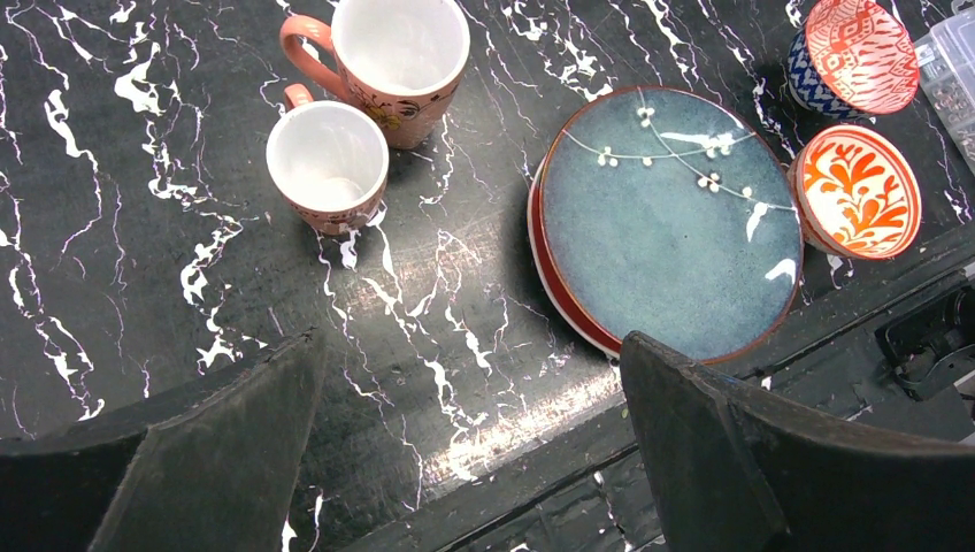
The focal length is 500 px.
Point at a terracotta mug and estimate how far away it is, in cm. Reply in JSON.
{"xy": [327, 143], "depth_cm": 30.8}
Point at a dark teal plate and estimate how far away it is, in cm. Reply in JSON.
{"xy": [672, 219], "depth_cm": 38.1}
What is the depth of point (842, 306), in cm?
44.8
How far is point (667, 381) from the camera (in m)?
0.113
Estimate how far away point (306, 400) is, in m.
0.134
